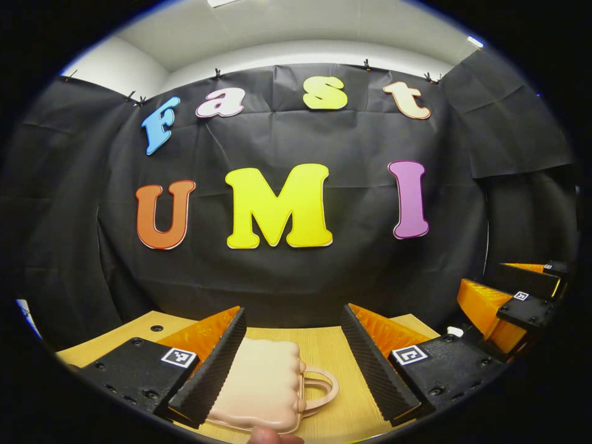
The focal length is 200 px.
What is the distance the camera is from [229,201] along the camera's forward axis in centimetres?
60.0

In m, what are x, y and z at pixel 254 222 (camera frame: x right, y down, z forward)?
(-0.126, 0.003, 0.592)

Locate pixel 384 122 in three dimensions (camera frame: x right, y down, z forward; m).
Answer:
(0.343, -0.442, 0.613)

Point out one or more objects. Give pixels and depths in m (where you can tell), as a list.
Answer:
- small pale pink suitcase (267, 385)
- wooden table (329, 351): 0.437 m

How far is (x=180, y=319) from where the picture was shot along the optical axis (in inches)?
22.55

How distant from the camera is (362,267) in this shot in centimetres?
57.4

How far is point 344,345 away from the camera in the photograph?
18.19 inches

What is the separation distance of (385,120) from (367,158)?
237 millimetres

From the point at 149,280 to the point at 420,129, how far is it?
131.0 centimetres

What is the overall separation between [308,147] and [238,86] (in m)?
0.505

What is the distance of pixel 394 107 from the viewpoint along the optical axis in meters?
0.621

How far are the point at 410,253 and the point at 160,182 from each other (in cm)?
96.9

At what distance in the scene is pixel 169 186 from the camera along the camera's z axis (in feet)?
2.010

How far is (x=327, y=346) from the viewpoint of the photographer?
46.0 cm

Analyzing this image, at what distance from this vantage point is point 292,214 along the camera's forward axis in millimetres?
588
